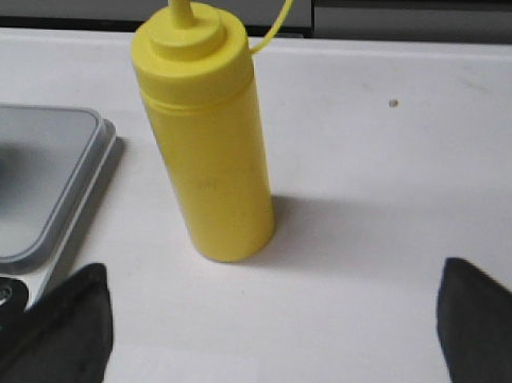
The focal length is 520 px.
- In which direction, right or left, would the scale near (4, 233) travel across the frame if it were taken away from the middle?
- left
- Suppose the right side of the image were blacked out. Would the part of the scale near (4, 233) be hidden?
- no
